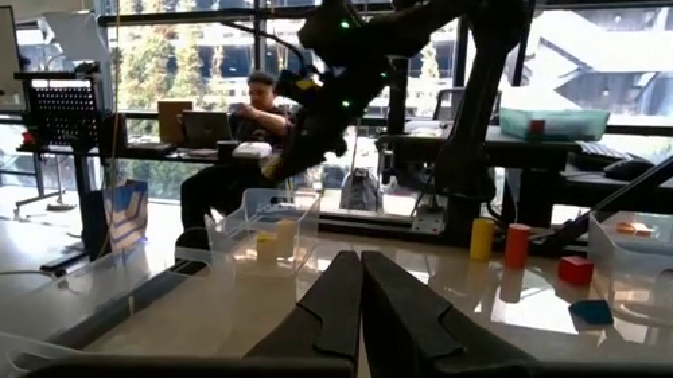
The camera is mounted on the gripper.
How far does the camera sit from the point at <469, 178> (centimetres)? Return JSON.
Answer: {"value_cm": 71.0}
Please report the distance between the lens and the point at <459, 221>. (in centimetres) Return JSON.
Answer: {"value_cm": 75.0}
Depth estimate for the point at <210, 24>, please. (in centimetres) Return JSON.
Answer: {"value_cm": 330.9}
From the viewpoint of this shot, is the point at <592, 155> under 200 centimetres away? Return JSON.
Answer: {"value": true}
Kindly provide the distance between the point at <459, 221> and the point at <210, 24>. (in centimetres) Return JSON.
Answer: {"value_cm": 310.9}
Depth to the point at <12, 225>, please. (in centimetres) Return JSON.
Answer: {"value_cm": 327.7}
